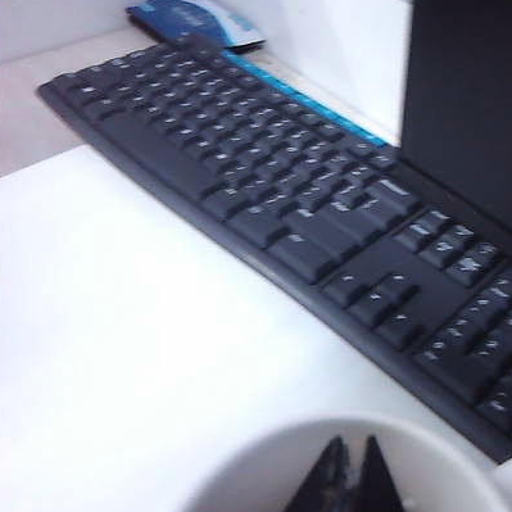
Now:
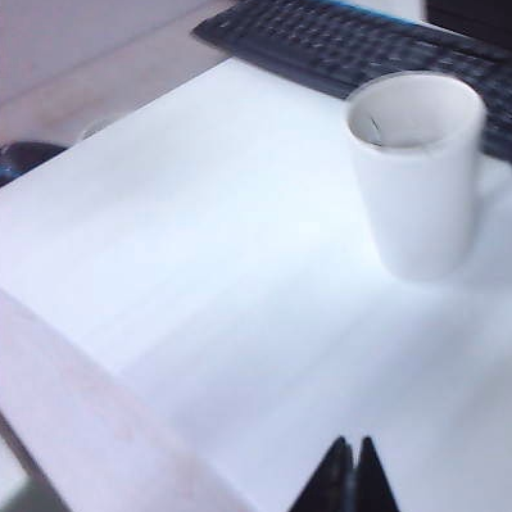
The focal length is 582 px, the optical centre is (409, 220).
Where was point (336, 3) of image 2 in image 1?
[273, 81]
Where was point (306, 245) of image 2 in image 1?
out of view
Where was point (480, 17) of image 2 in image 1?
[504, 218]
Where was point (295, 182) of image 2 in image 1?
[109, 452]
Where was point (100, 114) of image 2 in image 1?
out of view
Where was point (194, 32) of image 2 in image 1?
[40, 91]
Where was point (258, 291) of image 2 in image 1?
out of view
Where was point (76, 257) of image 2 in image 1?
out of view
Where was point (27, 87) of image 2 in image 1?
out of view
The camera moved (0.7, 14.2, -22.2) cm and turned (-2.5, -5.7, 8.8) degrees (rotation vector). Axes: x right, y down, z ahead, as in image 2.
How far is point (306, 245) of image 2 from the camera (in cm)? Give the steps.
Match in image 1: out of view, so can't triangulate
Depth ≈ 44.6 cm
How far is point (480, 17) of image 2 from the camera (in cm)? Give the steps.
Match in image 1: (504, 218)
Lens distortion: small
With the camera's turn undone = (504, 218) rotated by (2.5, 5.7, -8.8) degrees = (561, 173)
Shift in y = 173 - 17 = 156 px
Pixels from centre = 173 - 220 = -47 px
Depth = (focal length × move down - pixels from centre × move ahead) / shift = (582 × 14.2 - (-47) × (-22.2)) / 156 = (8264.4 - 1043.4) / 156 = 7221 / 156 = 46.3 cm
